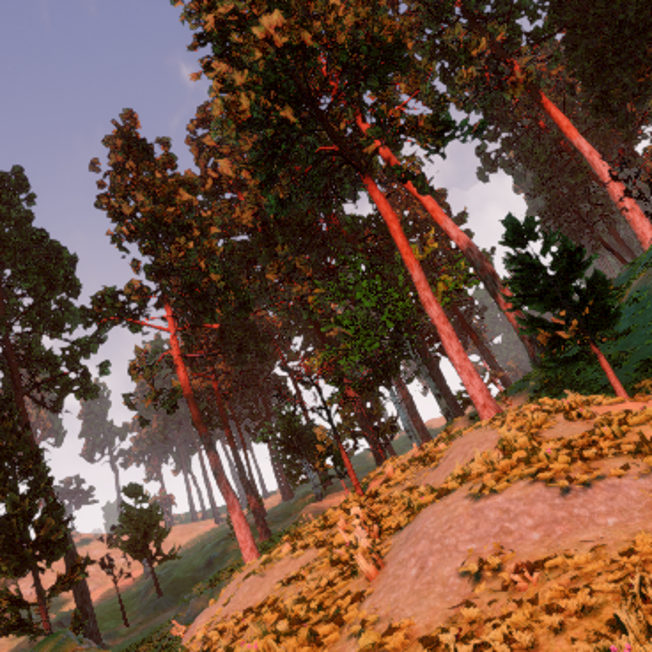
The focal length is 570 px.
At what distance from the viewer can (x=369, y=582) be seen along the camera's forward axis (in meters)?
9.80

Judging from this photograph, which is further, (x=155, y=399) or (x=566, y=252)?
(x=155, y=399)

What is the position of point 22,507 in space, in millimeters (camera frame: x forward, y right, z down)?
(27511, -15388, 9062)

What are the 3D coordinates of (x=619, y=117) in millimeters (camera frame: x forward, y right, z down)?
(43554, 21248, -15515)

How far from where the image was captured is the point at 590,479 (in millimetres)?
8581

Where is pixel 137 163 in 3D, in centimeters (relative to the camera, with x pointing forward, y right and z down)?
(3779, -1330, -1139)

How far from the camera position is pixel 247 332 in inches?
2056

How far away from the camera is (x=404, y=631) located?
7499 millimetres

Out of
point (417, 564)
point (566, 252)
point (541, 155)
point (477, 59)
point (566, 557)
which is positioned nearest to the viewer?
point (566, 557)

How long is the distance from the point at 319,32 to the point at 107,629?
43860 mm

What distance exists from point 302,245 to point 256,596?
34767 mm

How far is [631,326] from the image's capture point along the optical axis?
22.5 metres

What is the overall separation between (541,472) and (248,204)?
36127 millimetres

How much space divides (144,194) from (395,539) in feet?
101

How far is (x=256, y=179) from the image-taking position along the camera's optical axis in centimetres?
2467

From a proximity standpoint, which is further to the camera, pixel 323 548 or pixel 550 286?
pixel 550 286

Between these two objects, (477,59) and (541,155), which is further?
(541,155)

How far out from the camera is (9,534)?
27.2 metres

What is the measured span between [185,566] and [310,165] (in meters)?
41.2

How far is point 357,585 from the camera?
10.0 m

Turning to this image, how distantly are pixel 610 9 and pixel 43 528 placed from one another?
50.1 meters

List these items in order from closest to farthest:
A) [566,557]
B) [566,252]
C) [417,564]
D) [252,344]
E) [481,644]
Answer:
[481,644], [566,557], [417,564], [566,252], [252,344]

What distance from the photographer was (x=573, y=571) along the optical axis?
23.2 feet
